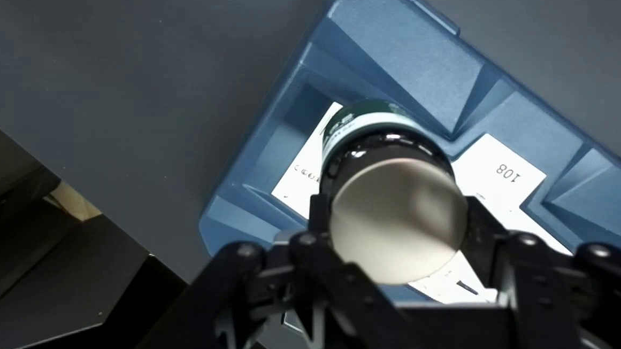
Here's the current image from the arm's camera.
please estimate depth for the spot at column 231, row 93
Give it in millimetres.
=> Roughly 392 mm.
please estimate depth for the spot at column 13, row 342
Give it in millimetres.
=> Roughly 776 mm.
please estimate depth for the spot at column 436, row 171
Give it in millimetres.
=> Roughly 146 mm.
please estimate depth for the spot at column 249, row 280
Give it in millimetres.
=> Roughly 105 mm.
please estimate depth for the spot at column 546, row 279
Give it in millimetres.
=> Roughly 95 mm.
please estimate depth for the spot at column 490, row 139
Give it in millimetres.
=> Roughly 305 mm.
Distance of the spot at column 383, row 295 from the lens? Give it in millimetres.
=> It's 90 mm away.
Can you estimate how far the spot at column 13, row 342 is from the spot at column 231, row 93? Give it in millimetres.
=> 745 mm
